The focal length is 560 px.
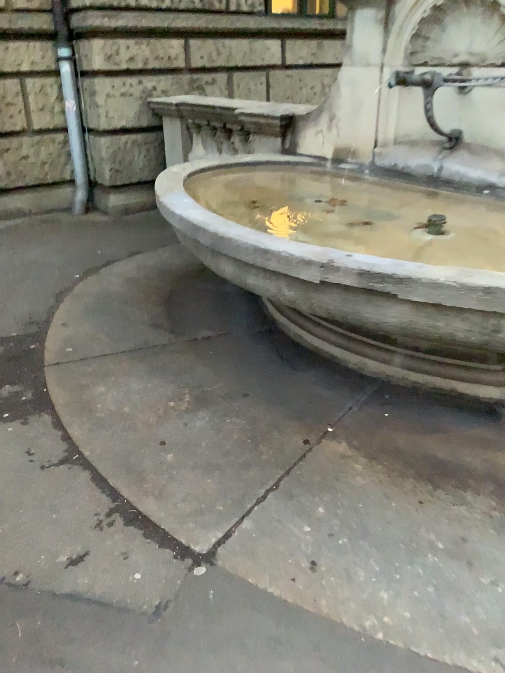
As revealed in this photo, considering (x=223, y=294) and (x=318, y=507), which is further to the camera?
(x=223, y=294)

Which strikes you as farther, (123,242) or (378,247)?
(123,242)

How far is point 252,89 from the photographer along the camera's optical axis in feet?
15.4

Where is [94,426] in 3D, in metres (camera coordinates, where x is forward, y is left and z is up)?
(2.40, 0.67, -0.42)

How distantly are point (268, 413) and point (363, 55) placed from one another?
2179mm

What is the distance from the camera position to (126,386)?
268 centimetres

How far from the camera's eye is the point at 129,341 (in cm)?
309

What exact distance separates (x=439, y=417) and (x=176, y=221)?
1453 mm

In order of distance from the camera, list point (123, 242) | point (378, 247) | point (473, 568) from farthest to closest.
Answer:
point (123, 242) → point (378, 247) → point (473, 568)

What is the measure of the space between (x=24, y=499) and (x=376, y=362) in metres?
1.64

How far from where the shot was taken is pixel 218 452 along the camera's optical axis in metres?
2.24

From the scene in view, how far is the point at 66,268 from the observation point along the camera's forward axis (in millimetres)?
4172

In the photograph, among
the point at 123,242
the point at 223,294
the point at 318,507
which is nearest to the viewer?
the point at 318,507

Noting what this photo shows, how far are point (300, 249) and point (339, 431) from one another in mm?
806

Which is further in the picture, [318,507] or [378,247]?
[378,247]

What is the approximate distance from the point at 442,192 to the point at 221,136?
2.32m

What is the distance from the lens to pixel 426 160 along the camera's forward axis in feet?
10.1

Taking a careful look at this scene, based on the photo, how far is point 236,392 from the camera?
2.62m

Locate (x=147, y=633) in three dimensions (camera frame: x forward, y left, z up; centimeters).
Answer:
(154, 29, -84)

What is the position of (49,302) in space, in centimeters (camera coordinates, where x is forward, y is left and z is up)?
(362, 131, 17)

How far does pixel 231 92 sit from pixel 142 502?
3.92m

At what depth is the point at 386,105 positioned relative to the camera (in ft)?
10.5

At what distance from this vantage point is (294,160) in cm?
362
